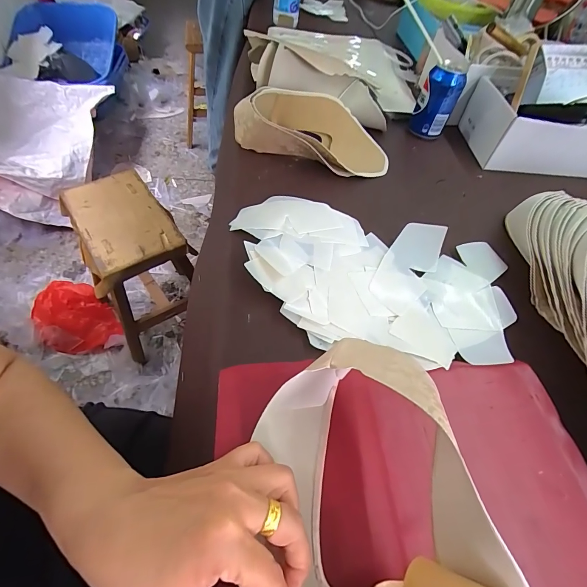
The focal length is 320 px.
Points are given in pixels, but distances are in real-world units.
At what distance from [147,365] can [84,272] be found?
492 millimetres

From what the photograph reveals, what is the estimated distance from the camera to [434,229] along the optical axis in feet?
1.355

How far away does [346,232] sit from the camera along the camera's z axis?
16.88 inches

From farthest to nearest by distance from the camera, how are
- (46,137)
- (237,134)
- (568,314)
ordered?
(46,137) > (237,134) > (568,314)

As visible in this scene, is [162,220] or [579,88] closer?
[579,88]

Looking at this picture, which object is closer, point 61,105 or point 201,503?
point 201,503

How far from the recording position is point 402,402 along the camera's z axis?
0.273 metres

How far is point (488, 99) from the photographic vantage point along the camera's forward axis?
1.928 ft

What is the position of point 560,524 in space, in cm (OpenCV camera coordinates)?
(19.7, 17.0, 23.8)

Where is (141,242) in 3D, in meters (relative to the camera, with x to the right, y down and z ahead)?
(-0.344, -0.116, 0.729)

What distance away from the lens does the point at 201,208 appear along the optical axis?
1442 millimetres

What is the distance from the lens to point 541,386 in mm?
304

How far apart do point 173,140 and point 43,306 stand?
3.683 ft

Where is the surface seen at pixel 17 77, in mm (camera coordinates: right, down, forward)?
(-1228, -962, 1433)

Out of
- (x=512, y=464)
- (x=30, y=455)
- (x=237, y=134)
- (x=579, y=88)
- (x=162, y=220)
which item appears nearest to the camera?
(x=30, y=455)

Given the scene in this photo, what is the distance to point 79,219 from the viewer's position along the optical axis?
752 millimetres

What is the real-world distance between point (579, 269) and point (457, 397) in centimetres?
19.6

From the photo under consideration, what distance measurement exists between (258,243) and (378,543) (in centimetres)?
29.8

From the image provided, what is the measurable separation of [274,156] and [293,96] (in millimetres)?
106

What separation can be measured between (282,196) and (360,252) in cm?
13.7

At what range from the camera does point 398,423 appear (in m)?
0.267

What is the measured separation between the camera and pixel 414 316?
0.362 meters

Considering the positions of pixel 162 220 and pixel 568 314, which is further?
pixel 162 220
